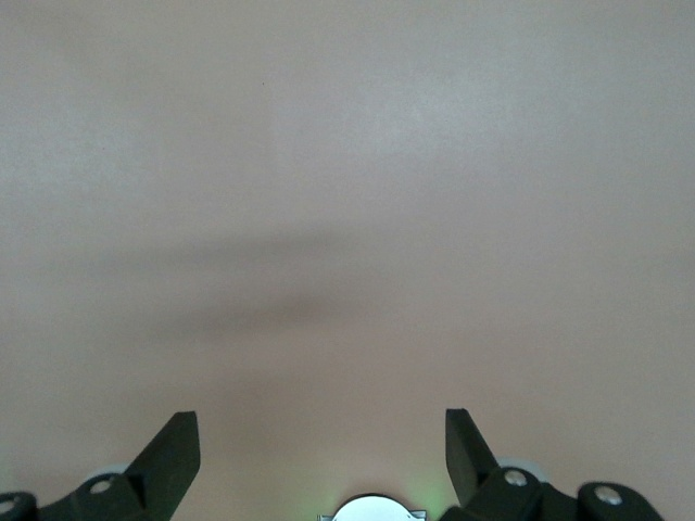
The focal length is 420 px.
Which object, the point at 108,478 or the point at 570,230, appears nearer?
the point at 108,478

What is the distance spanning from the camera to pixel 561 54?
55.9cm

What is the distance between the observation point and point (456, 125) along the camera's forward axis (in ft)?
1.914

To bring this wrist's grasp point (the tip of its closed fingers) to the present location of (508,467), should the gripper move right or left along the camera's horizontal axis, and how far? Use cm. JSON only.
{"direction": "right", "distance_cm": 5.2}

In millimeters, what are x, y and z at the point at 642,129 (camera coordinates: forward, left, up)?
(578, -406, 184)

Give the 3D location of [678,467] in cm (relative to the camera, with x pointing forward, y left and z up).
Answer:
(68.9, -54.1, -33.9)

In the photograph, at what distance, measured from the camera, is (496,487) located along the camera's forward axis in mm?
101

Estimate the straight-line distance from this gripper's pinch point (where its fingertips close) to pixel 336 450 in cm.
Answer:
58.7

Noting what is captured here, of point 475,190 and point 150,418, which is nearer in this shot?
point 475,190

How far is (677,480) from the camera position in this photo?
0.694 metres

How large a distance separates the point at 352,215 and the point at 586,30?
397 millimetres

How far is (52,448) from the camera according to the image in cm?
69.5

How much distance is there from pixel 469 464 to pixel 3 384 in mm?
822

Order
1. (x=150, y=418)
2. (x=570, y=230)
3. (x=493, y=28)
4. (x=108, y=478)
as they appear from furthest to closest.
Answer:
(x=150, y=418) > (x=570, y=230) > (x=493, y=28) > (x=108, y=478)

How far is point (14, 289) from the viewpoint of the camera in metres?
0.640

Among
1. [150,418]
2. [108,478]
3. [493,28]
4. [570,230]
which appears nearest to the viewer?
[108,478]

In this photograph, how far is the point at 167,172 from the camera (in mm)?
603

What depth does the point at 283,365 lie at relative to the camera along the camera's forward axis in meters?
0.660

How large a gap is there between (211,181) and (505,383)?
1.790ft

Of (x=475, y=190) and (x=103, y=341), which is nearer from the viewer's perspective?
(x=475, y=190)

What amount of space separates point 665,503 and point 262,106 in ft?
2.983

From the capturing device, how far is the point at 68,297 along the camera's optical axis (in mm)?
641

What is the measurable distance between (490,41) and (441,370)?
47.9cm

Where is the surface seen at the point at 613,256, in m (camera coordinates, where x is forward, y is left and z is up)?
(0.617, -0.389, 0.008)

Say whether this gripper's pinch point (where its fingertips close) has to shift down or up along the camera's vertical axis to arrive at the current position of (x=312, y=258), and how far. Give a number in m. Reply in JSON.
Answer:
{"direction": "up", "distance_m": 0.065}

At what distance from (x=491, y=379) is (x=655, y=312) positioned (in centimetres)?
26.6

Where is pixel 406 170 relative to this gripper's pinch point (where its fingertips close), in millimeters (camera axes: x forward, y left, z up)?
(435, -91, 190)
